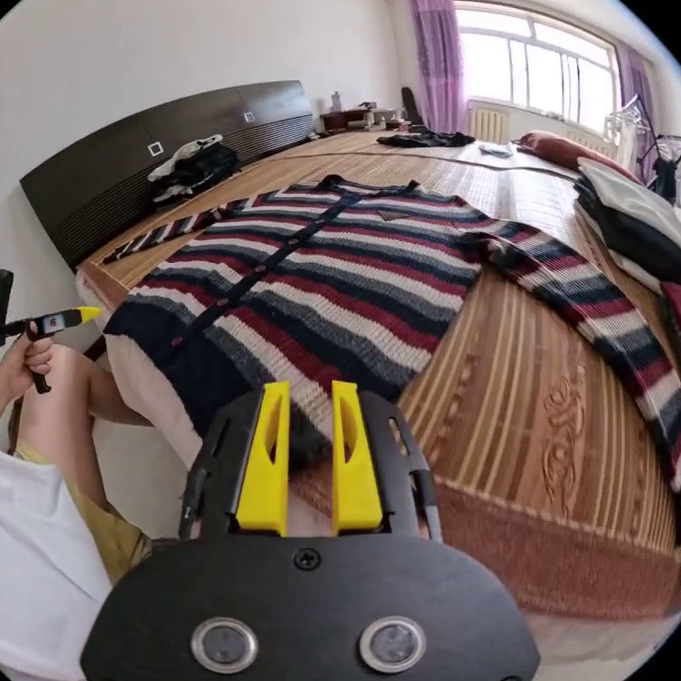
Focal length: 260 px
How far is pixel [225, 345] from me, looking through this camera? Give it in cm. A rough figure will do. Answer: 30
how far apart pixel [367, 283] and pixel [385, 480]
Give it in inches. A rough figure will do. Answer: 12
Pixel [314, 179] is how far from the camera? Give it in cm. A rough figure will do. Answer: 74
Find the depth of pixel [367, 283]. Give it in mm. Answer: 345
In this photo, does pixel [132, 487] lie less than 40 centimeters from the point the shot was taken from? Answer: No
